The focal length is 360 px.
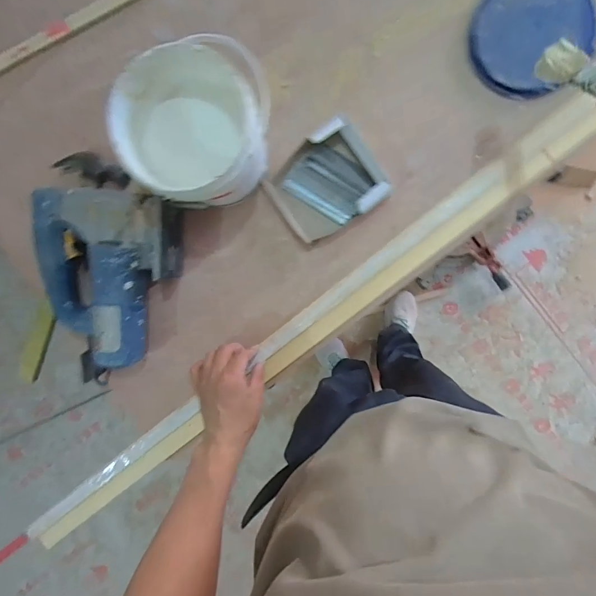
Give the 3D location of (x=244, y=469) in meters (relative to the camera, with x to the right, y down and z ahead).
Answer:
(-0.195, 0.626, 1.309)

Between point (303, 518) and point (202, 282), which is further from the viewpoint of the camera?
point (202, 282)

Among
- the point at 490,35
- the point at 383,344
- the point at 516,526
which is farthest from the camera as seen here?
the point at 383,344

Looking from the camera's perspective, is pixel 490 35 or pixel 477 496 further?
pixel 490 35

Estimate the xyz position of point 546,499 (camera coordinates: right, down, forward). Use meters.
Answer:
(0.181, 0.147, 0.257)

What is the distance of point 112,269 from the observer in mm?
489

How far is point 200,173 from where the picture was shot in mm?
508

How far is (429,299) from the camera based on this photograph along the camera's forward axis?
124.3cm

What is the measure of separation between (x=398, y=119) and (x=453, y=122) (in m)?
0.076

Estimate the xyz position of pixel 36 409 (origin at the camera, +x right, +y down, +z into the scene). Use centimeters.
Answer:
(-104.4, 44.6, 145.8)

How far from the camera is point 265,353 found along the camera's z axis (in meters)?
0.514

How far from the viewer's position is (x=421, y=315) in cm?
125.6

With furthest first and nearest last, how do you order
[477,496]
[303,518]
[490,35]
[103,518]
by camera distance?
[103,518], [490,35], [303,518], [477,496]

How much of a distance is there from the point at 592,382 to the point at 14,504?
2.225 m

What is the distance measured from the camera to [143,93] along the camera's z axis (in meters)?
0.417

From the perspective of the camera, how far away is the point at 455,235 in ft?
1.616

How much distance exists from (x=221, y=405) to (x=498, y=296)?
109.5 centimetres

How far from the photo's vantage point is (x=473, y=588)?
0.641ft

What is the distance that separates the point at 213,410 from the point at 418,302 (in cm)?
96.0

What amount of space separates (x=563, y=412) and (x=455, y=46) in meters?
1.254

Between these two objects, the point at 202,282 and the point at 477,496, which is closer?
the point at 477,496

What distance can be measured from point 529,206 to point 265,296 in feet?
3.437

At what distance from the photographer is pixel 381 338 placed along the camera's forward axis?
46.23 inches
